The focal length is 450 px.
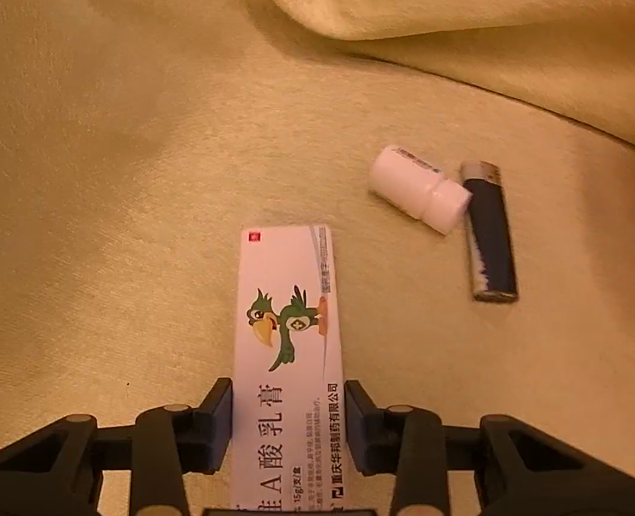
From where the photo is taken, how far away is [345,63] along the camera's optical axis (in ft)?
1.00

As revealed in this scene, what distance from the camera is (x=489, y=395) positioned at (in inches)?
8.24

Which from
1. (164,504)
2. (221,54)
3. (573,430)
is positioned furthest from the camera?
(221,54)

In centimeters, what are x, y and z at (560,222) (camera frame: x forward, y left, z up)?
(25.0, -15.2, 2.5)

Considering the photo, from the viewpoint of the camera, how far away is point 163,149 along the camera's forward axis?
232mm

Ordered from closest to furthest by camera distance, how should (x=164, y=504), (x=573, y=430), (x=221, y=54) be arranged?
(x=164, y=504) → (x=573, y=430) → (x=221, y=54)

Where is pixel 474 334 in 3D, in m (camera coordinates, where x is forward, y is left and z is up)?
(0.224, -0.083, -0.039)

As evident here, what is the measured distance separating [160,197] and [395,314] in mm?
142

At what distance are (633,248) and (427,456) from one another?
0.25 meters

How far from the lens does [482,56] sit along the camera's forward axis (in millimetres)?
279

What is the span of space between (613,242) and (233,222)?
0.24m

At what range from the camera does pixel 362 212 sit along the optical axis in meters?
0.25

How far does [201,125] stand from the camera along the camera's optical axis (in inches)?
9.84

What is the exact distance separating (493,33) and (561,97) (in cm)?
6.8

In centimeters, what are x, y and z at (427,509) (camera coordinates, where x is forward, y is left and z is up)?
(6.2, -1.8, -4.0)

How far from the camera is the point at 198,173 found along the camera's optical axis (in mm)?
248

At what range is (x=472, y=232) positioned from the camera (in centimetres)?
23.1

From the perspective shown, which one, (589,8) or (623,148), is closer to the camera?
(589,8)

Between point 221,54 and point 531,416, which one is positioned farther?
point 221,54

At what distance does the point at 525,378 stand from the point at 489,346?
0.087 feet

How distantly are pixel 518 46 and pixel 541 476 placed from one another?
28.6cm

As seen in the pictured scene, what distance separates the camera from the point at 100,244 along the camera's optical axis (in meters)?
0.21

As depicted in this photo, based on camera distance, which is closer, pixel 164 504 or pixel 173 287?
pixel 164 504
